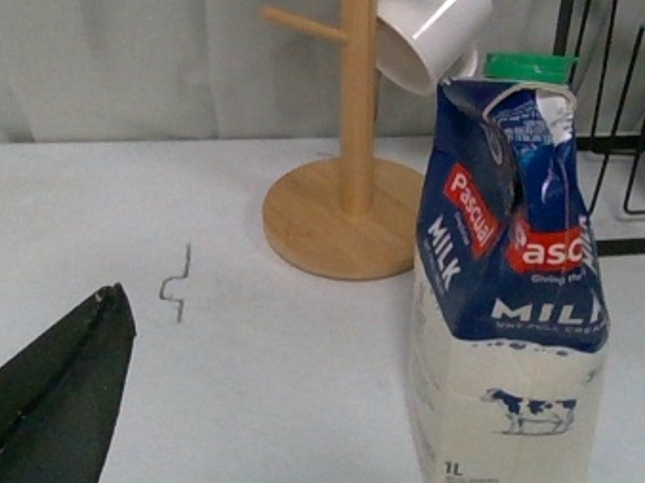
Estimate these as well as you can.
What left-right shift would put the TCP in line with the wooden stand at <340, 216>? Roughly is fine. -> Roughly 2 centimeters left.
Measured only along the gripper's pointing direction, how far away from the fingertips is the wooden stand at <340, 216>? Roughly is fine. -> 34 centimeters more.
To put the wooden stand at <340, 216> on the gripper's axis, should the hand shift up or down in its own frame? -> For pointing at the wooden stand at <340, 216>, the required vertical shift in the gripper's own frame is down.
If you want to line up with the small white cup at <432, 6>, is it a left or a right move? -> Right, as far as I can tell.
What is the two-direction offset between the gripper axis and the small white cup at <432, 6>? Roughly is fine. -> Move the gripper 4 centimeters right and 9 centimeters down.
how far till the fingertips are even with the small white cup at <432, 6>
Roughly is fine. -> About 35 centimeters, forward only.
